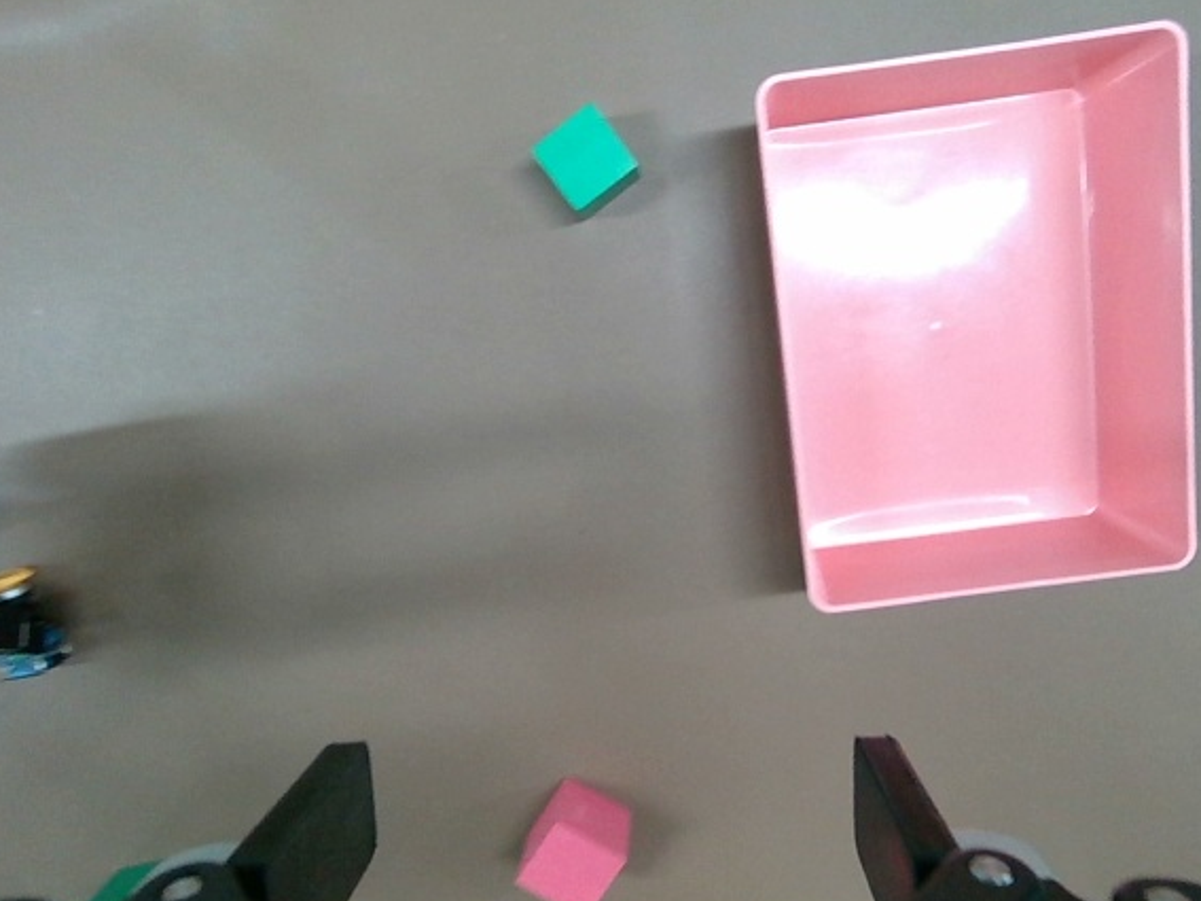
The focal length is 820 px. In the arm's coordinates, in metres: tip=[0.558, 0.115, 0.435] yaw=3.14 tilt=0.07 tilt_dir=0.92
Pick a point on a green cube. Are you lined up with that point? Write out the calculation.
Green cube: pixel (585, 157)
Spot straight below the gripper: (671, 434)
Error right in the image ≈ -0.050 m
Error up in the image ≈ 0.183 m
Image right, in the arm's axes = (cos(yaw), sin(yaw)) = (cos(3.14), sin(3.14)) = (-1.000, 0.002)
Image up, in the arm's axes = (-sin(yaw), cos(yaw)) = (-0.002, -1.000)
Move = error right · image right + error up · image up = -0.050 · (-1.000, 0.002) + 0.183 · (-0.002, -1.000) = (0.050, -0.183) m
Target = tip + move = (0.558, 0.115) + (0.050, -0.183) = (0.608, -0.068) m
Distance to move = √(0.050² + (-0.183)²) = 0.190 m
Lined up (within 0.02 m)? 0.190 ≥ 0.02, so no
